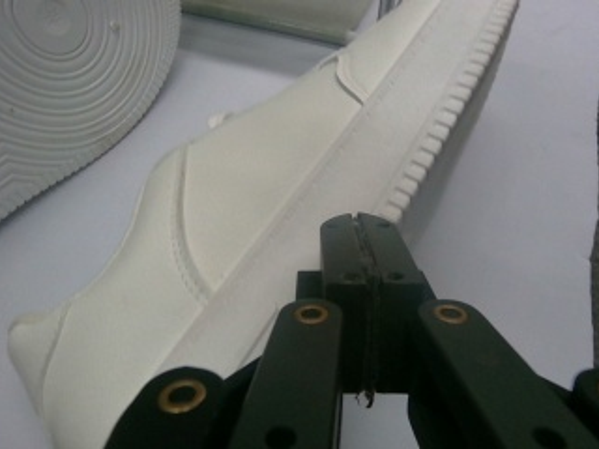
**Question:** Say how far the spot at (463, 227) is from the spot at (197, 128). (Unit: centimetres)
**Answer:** 18 cm.

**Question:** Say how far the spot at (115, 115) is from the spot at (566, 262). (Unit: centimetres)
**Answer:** 27 cm.

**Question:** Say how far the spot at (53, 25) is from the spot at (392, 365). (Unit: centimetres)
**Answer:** 23 cm.

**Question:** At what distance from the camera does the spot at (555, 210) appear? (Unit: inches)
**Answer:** 9 in.

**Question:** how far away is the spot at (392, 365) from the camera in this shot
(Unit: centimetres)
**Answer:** 8 cm.

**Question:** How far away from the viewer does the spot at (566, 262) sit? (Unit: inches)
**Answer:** 8 in.

